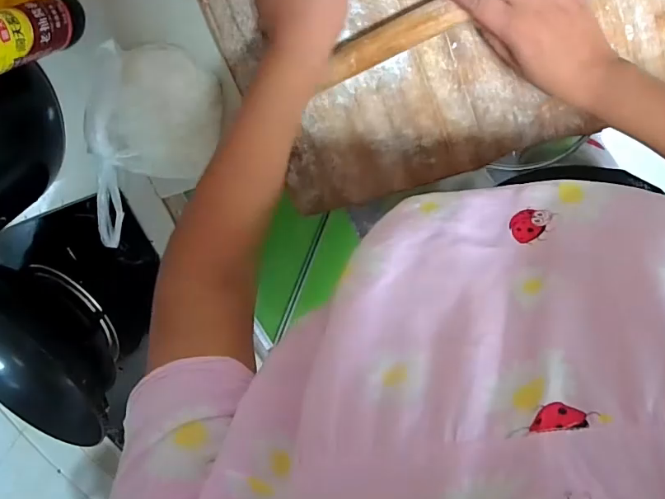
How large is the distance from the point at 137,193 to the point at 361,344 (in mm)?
415

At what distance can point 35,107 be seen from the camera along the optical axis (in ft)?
1.623

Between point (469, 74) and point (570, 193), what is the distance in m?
0.149

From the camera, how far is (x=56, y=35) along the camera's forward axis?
421 millimetres

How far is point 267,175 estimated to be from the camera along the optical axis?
363 millimetres

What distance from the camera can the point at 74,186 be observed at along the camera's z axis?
592 millimetres

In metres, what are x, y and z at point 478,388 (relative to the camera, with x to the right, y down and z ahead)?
(0.067, 0.068, 0.229)

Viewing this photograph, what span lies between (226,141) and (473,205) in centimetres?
18.3

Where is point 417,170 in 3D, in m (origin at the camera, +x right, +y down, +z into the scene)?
(0.080, -0.074, 0.467)

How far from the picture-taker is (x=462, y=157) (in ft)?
1.475

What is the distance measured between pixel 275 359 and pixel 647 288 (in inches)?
8.27

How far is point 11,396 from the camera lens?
2.157 ft

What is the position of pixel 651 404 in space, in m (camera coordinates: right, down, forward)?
(0.136, 0.076, 0.185)

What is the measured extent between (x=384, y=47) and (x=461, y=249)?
0.186 m

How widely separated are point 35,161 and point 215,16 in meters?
0.289

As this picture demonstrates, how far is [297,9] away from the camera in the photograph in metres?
0.349

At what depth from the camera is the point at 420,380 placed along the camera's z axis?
23.4cm

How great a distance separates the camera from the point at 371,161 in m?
0.470
